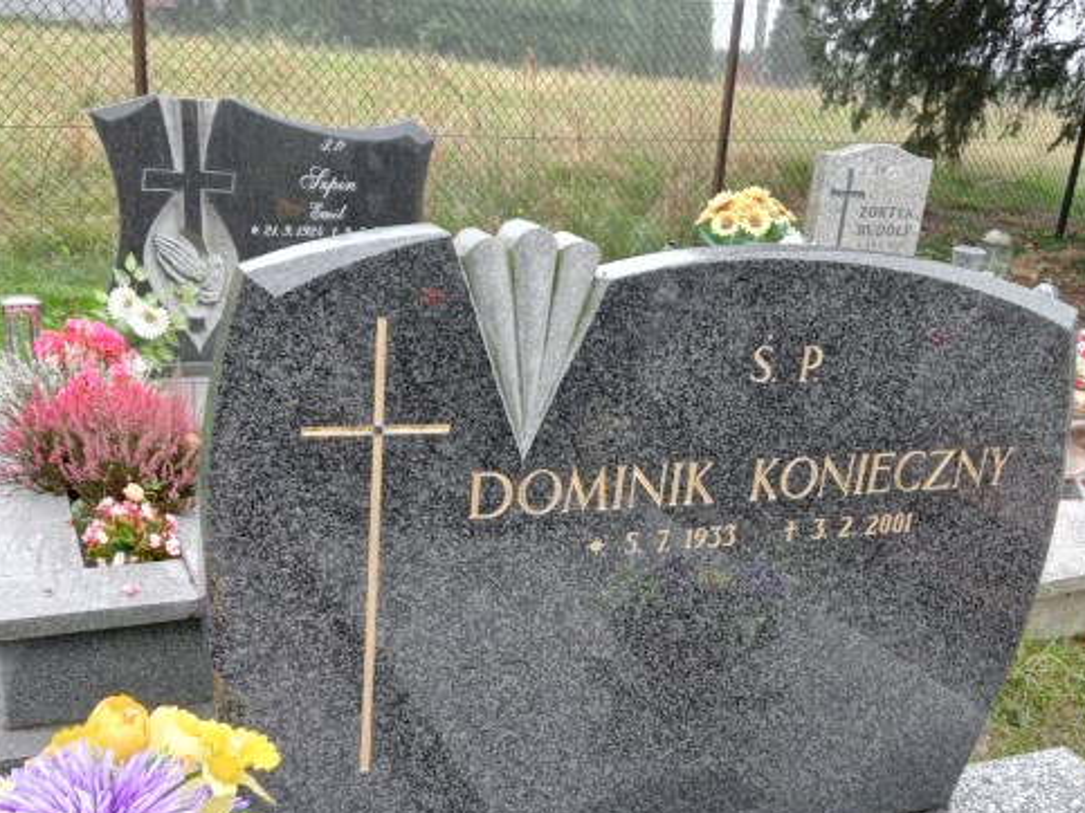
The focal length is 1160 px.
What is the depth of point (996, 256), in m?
4.170
